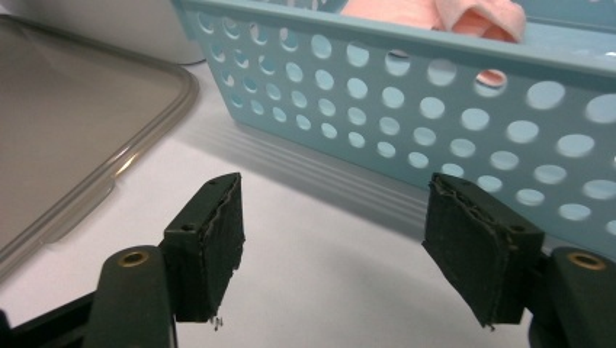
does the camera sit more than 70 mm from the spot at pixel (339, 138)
Yes.
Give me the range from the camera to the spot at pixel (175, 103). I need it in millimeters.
Its depth is about 210 mm.
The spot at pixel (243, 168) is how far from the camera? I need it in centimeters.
Close to 17.8 cm.
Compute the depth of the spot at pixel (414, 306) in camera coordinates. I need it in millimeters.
Looks like 124 mm.
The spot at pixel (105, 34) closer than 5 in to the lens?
No.
